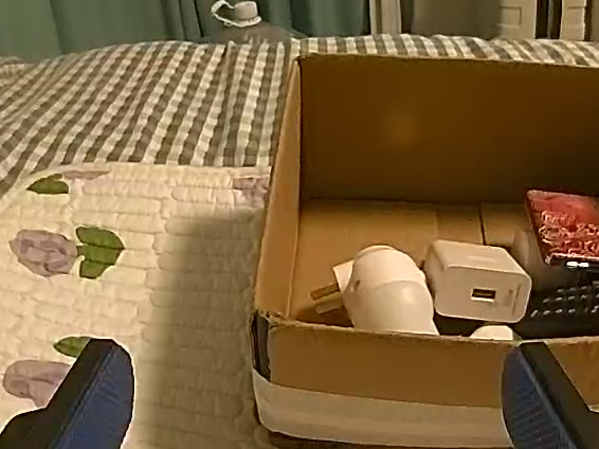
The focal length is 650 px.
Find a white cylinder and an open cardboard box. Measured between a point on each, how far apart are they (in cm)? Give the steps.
White cylinder: pixel (392, 289), depth ≈ 32.1 cm
Open cardboard box: pixel (476, 379), depth ≈ 24.1 cm
Gap across the image ≈ 3.4 cm
Depth gap = 32.1 - 24.1 = 8.0 cm
Straight-line distance = √(gap across the image² + depth gap²) = √(3.4² + 8.0²) = 8.7 cm
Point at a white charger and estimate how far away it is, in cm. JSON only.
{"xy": [476, 279], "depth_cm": 32.3}
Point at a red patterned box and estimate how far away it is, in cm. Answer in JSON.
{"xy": [587, 228], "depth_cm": 34.6}
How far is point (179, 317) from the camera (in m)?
0.36
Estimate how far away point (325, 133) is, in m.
0.40
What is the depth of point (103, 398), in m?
0.10
